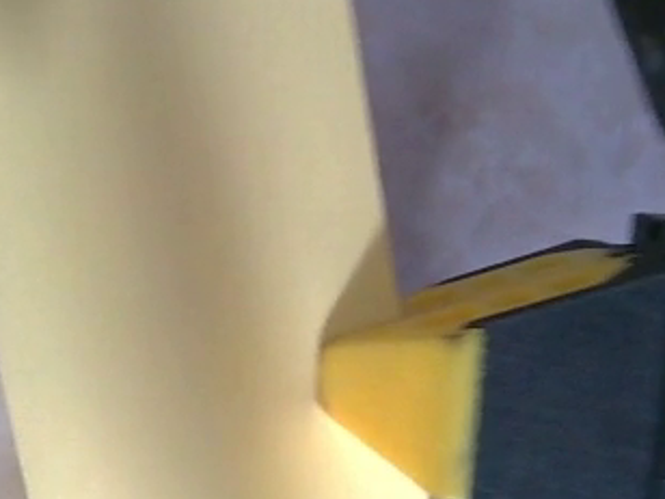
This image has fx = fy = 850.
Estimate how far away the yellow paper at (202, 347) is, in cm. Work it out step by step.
True size ≈ 8.3 cm
Opposite edges: (1, 381), (391, 317)
Size in the image = √((391 − 1)² + (381 − 317)²) = 395 px
Distance = focal length × true size ÷ size in the image = 850 × 8.3 ÷ 395 = 17.9 cm
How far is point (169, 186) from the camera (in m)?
0.165
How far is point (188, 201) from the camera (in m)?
0.167
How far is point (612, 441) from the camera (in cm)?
14.9
